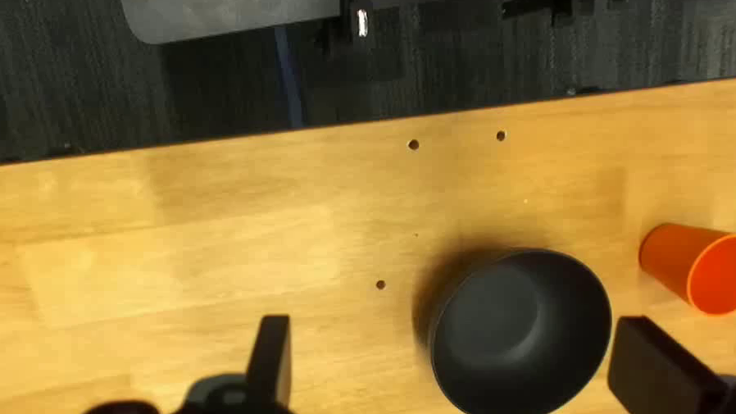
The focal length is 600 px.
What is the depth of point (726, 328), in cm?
64.4
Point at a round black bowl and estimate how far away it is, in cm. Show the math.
Location: (520, 336)
Opposite edges: (430, 363), (609, 309)
Span in the image = √((609 − 430)² + (363 − 309)²) = 187 px
Real span ≈ 17.3 cm
Depth = focal length × real span / span in the image = 600 × 17.3 / 187 = 55.5 cm
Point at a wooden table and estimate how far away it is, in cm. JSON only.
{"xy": [62, 305], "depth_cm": 52.7}
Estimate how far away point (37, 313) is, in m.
0.527
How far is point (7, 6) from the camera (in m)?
1.113
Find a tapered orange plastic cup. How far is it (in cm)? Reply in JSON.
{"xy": [702, 270], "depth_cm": 59.7}
